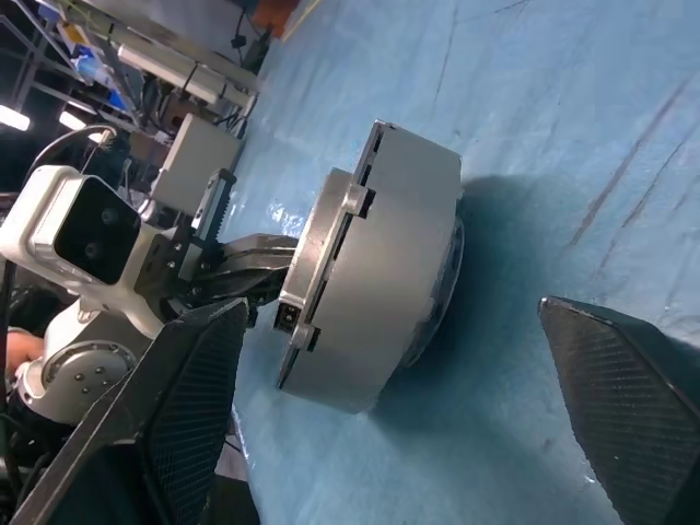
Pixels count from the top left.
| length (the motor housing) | 8.7 centimetres. |
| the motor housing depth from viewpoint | 11.7 centimetres. |
